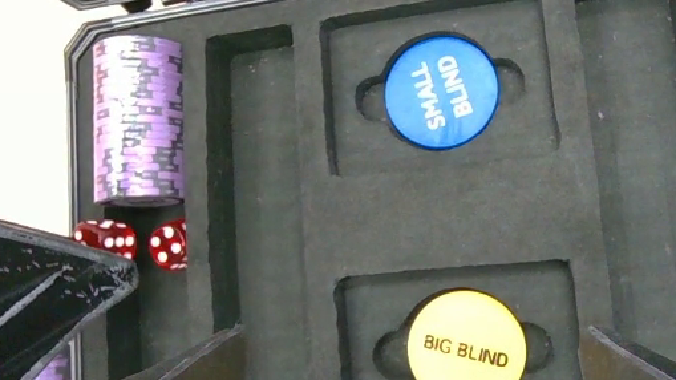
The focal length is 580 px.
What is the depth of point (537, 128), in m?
0.231
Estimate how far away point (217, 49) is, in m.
0.256
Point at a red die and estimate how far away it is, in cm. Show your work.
Position in the image: (109, 235)
Endpoints: (76, 226), (136, 244)
Apparent span = √((136 − 76)² + (244 − 226)²) = 63 px
Real span ≈ 2.4 cm
Depth = focal length × real span ÷ apparent span = 580 × 2.4 ÷ 63 = 22.1 cm
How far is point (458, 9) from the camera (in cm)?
24.1
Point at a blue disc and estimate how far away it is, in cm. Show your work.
Position in the image: (442, 79)
Endpoints: (385, 93), (498, 93)
Apparent span = 498 − 385 = 113 px
Real span ≈ 4.8 cm
Depth = focal length × real span ÷ apparent span = 580 × 4.8 ÷ 113 = 24.6 cm
